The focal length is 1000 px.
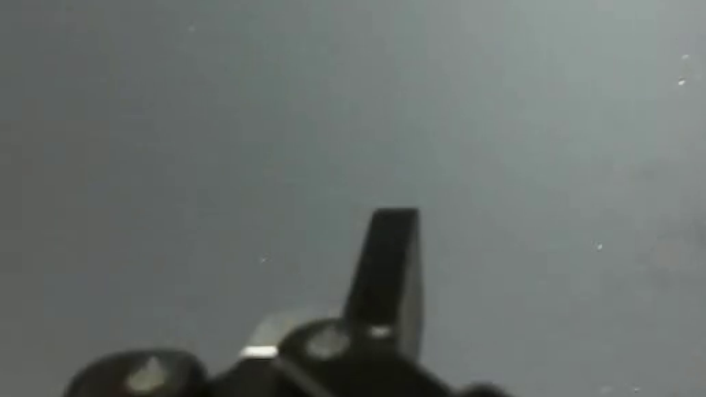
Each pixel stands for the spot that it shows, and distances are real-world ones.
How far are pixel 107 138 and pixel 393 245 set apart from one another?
0.425 metres

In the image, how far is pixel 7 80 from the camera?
1.796 feet

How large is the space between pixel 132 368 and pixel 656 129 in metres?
0.386

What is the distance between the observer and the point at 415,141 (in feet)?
1.629

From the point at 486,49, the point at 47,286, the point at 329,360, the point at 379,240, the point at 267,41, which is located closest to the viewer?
the point at 329,360

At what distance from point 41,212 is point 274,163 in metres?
0.142

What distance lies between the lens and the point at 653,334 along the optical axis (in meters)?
0.510

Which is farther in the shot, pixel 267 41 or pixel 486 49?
pixel 267 41

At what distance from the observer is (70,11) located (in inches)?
20.39

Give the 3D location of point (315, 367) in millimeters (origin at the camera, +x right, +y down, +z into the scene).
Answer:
(-4, 18, 114)

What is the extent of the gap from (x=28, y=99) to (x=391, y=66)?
7.75 inches

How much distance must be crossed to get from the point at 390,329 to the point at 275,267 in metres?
0.434

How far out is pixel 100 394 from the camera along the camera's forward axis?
0.110 m

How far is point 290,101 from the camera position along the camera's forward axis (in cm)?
50.7

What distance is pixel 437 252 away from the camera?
1.717 ft

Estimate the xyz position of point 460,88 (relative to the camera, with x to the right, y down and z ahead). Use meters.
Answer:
(0.052, -0.053, 0.476)

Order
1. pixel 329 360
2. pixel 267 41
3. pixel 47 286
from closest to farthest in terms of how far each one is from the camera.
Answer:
pixel 329 360 < pixel 267 41 < pixel 47 286

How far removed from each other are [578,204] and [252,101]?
170 millimetres

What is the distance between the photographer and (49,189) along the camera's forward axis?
0.574 metres

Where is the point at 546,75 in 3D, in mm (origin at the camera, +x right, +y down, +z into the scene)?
(91, -57, 461)

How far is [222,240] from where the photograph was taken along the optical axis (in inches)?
21.97

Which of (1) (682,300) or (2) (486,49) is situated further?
(1) (682,300)

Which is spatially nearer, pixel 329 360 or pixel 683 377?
pixel 329 360
